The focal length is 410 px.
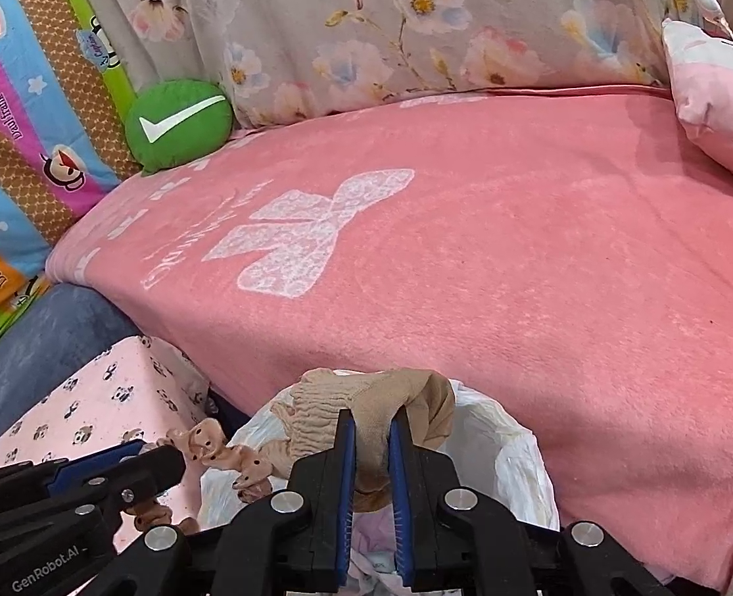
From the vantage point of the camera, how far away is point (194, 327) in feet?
1.525

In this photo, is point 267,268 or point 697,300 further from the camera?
point 267,268

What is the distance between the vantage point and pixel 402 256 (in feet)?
1.294

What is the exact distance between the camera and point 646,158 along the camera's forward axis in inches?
15.70

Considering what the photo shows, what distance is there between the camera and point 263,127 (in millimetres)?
1112

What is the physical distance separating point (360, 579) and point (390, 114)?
31.72 inches

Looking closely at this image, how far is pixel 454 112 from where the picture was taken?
0.692 m

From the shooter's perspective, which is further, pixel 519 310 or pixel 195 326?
pixel 195 326

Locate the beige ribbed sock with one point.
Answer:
[370, 410]

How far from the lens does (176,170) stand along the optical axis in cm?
101.0

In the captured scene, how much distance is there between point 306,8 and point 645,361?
0.940m

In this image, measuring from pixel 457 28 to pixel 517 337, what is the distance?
69.0 centimetres

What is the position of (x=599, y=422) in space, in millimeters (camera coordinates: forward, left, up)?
(224, -151, -78)

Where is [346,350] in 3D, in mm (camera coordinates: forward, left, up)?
(331, 17, -43)

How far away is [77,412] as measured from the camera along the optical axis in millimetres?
418

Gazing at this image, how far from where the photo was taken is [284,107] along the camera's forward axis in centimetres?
104.1

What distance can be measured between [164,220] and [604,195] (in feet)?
2.410

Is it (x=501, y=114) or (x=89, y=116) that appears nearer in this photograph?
(x=501, y=114)
